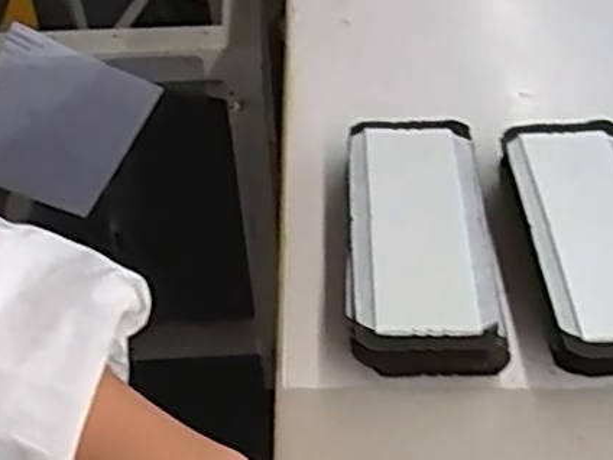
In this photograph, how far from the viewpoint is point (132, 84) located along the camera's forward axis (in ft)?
2.628

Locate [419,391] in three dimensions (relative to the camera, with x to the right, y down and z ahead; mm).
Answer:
(57, 81, 426)

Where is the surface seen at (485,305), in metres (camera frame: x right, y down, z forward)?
(0.090, 0.038, 0.424)

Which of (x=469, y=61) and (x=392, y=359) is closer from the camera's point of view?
(x=392, y=359)

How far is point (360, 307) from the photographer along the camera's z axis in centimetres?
42.3

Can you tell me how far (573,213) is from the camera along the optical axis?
0.467 metres

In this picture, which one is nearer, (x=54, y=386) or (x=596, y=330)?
(x=54, y=386)

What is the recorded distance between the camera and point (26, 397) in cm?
35.2

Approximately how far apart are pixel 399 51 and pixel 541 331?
448 mm

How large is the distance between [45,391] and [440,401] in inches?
7.43

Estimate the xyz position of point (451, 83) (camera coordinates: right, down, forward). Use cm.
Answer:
(14.2, -14.3, 82.5)

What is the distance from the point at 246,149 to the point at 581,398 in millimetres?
516

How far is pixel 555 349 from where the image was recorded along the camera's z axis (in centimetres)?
42.7

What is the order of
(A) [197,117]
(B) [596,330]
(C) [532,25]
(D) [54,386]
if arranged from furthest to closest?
1. (A) [197,117]
2. (C) [532,25]
3. (B) [596,330]
4. (D) [54,386]

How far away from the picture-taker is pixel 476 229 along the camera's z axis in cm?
46.0

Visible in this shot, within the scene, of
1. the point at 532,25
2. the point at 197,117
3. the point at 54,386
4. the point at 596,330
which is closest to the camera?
the point at 54,386

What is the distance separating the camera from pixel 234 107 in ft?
2.746

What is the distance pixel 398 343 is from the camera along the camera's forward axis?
41.0 centimetres

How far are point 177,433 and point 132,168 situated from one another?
64.1cm

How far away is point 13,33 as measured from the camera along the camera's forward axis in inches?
30.28

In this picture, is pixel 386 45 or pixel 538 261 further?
pixel 386 45

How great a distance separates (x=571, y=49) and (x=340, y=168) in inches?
14.28

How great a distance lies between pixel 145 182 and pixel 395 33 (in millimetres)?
343
